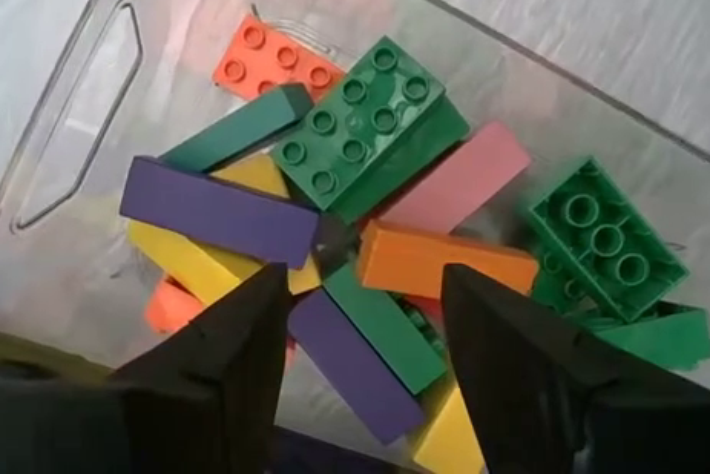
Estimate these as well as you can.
The separation between the fingertips and the purple long brick at pixel (247,221) measures 4 in.
Distance from the claw tips to the yellow brick at pixel (210,269) is estimated at 4 in.
The TCP reaches the long red block at pixel (489,160) after a tool-frame translation of 3 in right, 0 in up and 4 in forward.
The TCP must translate sideways to align with the orange brick at pixel (404,253), by 1 in right.
The forward distance from the fingertips along the approach axis to the orange brick at pixel (404,253) is 3 in.
